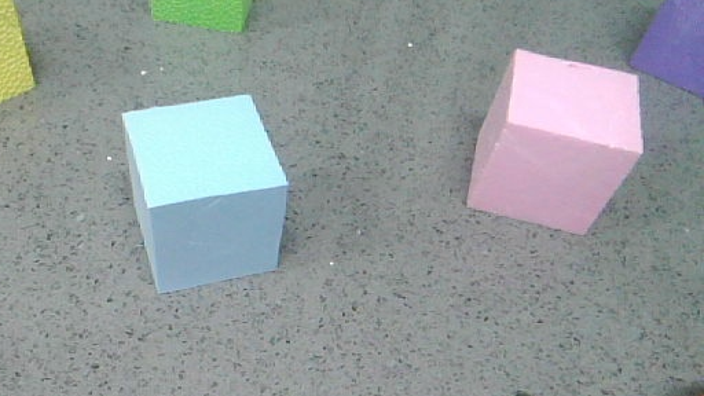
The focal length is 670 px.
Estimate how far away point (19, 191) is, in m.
0.351
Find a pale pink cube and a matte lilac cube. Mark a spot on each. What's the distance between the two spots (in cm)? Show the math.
Pale pink cube: at (561, 135), depth ≈ 31.3 cm
Matte lilac cube: at (668, 54), depth ≈ 42.6 cm
Gap in the image plane ≈ 14.0 cm
Depth gap = 42.6 - 31.3 = 11.3 cm
Distance = √(gap in the image plane² + depth gap²) = √(14.0² + 11.3²) = 18.0 cm
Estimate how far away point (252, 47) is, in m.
0.433
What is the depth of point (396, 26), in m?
0.454
